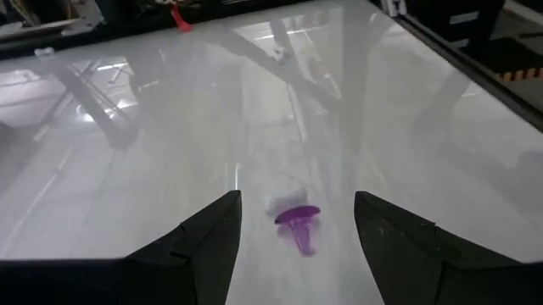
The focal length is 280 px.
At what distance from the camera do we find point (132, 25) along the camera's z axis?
400 mm

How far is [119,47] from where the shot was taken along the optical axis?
1.252 ft

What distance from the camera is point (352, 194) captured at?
0.157m

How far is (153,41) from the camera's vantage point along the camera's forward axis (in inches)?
14.83

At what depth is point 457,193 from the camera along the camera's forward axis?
0.483 feet

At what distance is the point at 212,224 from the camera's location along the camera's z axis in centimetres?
7.4

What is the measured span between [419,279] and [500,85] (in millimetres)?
212

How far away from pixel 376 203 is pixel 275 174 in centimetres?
8.9

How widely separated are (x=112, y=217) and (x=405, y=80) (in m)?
0.242

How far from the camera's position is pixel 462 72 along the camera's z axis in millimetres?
227

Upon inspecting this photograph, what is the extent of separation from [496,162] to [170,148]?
21.4cm

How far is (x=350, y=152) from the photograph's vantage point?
7.07 inches

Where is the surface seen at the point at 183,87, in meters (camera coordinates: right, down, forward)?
(-0.090, -0.067, 0.272)

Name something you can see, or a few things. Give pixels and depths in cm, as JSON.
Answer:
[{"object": "purple trinket", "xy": [296, 222], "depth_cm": 14.8}]

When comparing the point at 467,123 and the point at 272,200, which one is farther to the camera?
the point at 467,123

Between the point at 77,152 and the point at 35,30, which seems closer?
the point at 77,152

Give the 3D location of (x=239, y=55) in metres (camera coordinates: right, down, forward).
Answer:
(-0.038, -0.112, 0.307)

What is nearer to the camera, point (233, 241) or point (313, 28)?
point (233, 241)
